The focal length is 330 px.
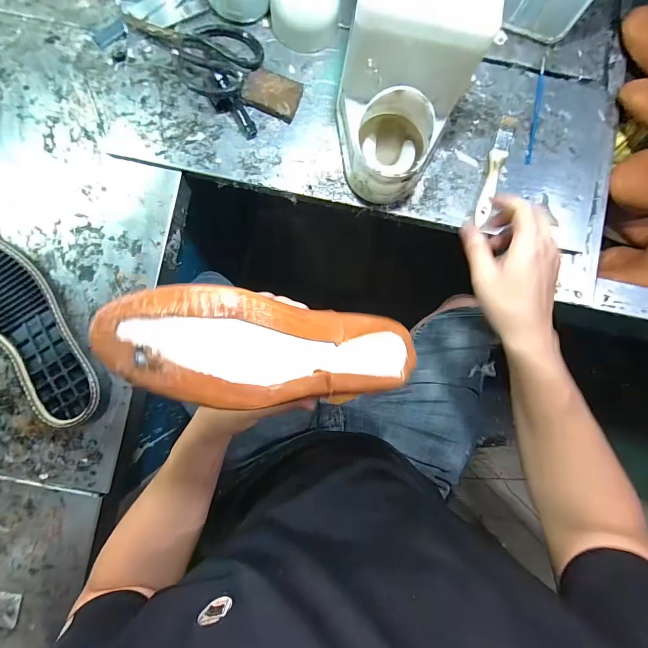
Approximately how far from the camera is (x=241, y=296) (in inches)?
9.96

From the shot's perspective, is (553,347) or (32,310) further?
(32,310)

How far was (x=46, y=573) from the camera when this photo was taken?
15.82 inches

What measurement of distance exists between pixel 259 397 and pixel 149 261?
287 millimetres

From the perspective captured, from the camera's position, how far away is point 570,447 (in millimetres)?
340

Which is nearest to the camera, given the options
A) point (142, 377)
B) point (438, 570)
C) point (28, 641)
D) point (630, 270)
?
point (142, 377)

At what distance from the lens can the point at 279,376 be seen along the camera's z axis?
26.4 centimetres

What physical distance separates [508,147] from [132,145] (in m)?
0.50

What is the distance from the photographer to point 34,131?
1.397 ft

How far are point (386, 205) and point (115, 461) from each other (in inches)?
18.96

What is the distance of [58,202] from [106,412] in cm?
27.7

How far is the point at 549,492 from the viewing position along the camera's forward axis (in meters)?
0.36

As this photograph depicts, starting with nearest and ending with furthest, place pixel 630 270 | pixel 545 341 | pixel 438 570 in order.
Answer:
1. pixel 438 570
2. pixel 545 341
3. pixel 630 270

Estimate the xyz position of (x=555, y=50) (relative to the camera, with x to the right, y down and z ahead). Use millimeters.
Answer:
(328, -388, 466)

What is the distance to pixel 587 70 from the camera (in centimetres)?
46.9

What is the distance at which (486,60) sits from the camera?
46.8cm

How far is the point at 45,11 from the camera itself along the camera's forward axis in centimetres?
43.7

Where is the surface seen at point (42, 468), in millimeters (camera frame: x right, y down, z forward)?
(-351, 180, 411)

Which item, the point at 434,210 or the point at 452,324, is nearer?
the point at 434,210

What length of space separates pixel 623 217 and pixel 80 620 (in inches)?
35.77

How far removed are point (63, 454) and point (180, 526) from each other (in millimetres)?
188

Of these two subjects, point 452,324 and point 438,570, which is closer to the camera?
point 438,570

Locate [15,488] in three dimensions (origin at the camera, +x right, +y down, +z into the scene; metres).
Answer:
(-0.382, 0.204, 0.407)
